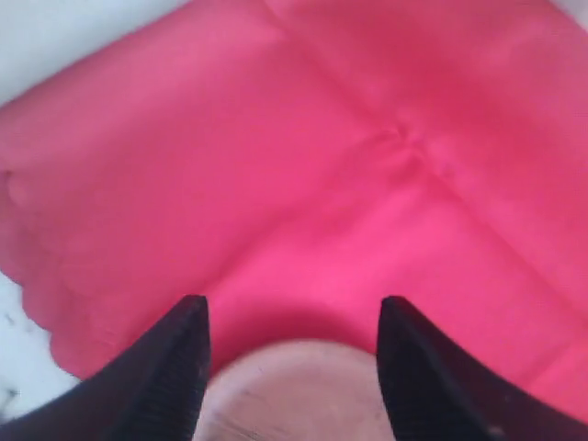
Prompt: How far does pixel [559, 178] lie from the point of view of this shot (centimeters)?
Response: 29.9

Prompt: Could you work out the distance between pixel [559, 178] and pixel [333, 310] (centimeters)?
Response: 17.2

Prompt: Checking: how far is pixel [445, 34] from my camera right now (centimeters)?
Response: 33.0

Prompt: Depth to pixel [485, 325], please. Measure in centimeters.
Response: 27.1

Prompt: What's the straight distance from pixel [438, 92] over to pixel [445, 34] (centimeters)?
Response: 4.6

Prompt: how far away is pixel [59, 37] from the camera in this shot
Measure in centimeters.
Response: 34.7

